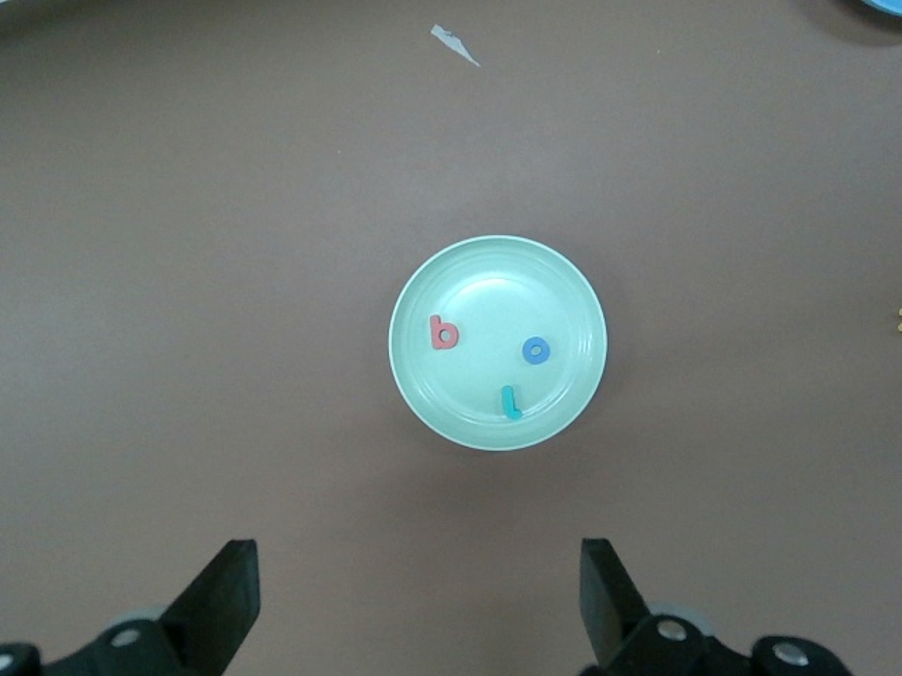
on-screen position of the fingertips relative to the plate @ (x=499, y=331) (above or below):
Below
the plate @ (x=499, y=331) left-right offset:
Right 5 cm
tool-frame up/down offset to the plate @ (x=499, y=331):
Up 4 cm
